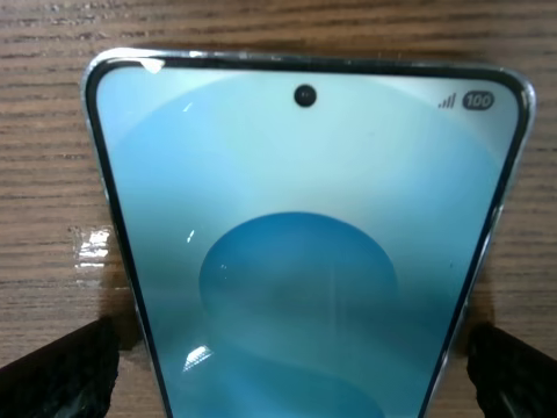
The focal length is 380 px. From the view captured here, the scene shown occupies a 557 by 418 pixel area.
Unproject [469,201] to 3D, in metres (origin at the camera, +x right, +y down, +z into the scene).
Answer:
(0.035, -0.001, 0.067)

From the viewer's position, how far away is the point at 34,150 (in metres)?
0.075

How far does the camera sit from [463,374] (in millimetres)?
103

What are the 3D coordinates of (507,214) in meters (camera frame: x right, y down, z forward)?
(0.048, 0.001, 0.076)

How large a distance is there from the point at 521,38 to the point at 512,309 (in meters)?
0.064

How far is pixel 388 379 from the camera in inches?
3.63

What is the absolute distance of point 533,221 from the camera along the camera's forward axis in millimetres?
77

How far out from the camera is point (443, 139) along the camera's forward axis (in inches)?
2.44

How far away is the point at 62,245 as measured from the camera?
8.6cm

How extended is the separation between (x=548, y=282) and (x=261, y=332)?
0.069 m

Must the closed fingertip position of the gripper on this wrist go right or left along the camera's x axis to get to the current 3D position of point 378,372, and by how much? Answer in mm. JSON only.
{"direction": "right", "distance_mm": 20}

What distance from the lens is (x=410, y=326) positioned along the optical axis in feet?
0.273

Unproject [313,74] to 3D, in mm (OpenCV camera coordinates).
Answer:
(6, -21, 59)

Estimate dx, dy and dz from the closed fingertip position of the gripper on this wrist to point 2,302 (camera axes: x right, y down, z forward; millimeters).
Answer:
(-73, -11, 1)

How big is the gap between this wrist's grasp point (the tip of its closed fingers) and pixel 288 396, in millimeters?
15

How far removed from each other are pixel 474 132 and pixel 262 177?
0.121 ft

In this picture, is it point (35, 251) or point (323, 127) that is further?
point (35, 251)

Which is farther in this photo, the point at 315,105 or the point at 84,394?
the point at 84,394

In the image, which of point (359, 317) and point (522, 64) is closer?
point (522, 64)

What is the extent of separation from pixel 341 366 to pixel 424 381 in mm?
22

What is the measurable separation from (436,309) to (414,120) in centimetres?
4.4

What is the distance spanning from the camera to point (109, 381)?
3.71 inches

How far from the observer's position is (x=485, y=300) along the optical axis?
0.088 m

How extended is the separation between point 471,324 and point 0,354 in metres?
0.126
